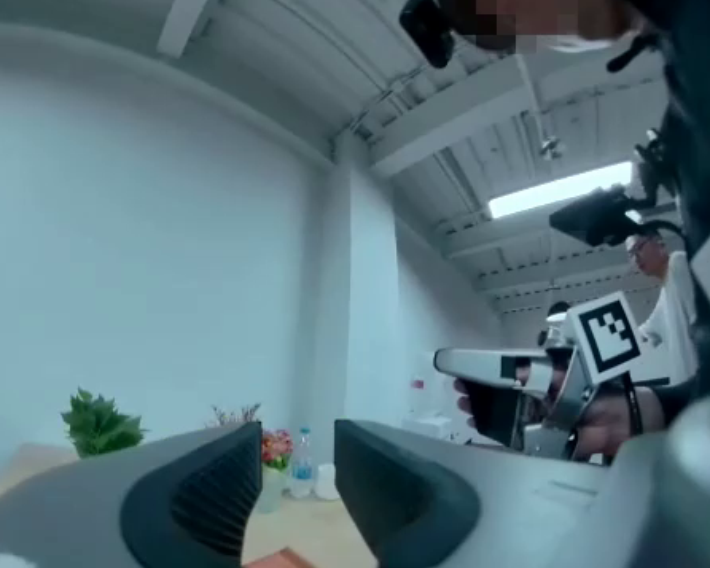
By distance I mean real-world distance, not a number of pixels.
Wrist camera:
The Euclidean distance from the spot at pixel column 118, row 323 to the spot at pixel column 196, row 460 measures 101.6 cm.
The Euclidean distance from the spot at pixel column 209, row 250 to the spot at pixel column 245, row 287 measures 25.4 cm.
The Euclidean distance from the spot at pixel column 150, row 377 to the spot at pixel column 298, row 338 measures 78.1 cm.
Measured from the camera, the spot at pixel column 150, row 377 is 68.0 cm away.
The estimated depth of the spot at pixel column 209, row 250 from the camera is 98.7 cm.
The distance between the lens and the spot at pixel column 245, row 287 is 110.3 cm.
